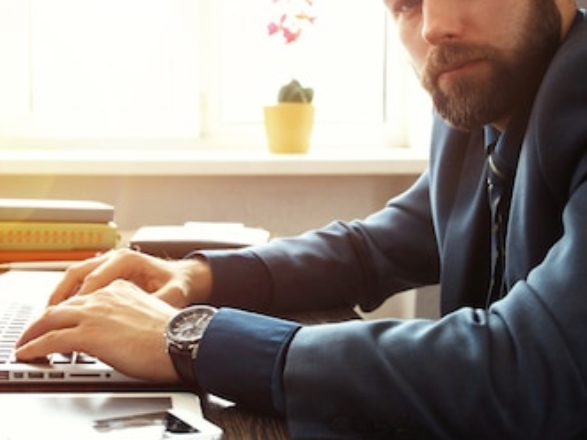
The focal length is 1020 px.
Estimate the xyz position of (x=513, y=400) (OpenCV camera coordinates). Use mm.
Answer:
(175, 143, 835)

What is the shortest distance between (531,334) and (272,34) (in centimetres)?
190

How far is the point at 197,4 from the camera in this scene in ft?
9.04

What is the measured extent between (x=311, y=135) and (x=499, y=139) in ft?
4.88

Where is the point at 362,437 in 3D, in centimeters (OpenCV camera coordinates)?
(6, 18, 84)

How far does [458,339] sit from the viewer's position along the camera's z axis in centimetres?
88

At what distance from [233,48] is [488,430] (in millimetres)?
2109

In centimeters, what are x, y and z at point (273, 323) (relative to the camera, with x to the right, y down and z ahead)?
(-2, 9, 94)

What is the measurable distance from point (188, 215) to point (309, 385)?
177cm

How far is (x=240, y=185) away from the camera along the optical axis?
102 inches

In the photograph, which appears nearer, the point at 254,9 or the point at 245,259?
the point at 245,259

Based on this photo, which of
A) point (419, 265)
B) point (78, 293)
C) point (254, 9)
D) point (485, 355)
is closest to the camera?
point (485, 355)

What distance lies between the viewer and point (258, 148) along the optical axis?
2846mm

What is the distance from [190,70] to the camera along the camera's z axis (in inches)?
110

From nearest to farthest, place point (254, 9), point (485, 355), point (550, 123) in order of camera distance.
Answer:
point (485, 355) < point (550, 123) < point (254, 9)

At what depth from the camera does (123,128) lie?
9.17 feet

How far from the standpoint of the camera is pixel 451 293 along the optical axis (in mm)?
1375

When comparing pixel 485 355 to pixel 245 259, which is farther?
pixel 245 259

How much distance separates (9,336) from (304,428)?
409 millimetres

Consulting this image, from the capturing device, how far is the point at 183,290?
128cm

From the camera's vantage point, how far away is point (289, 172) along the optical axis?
8.30 feet

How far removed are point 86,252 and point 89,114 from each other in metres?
1.11

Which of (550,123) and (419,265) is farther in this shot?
(419,265)
